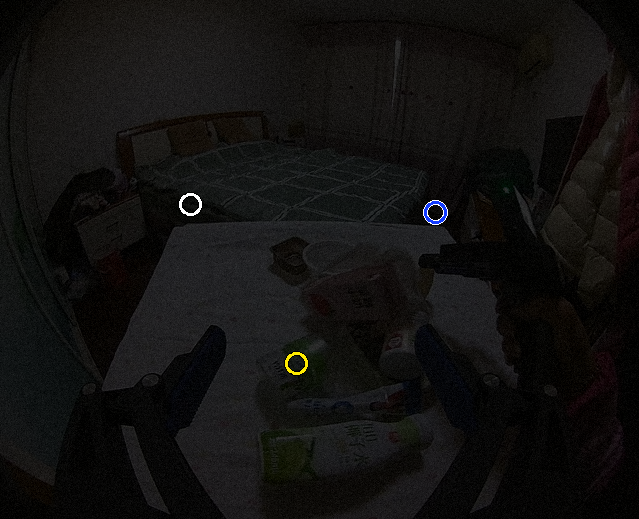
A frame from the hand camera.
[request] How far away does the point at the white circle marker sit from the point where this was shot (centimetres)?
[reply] 123.8 cm, roughly.
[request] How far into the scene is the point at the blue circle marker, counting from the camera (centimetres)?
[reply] Maybe 282.0 cm.
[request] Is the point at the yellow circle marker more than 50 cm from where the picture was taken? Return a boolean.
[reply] false
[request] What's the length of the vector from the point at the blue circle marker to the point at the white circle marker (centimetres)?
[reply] I'd say 274.4 cm.
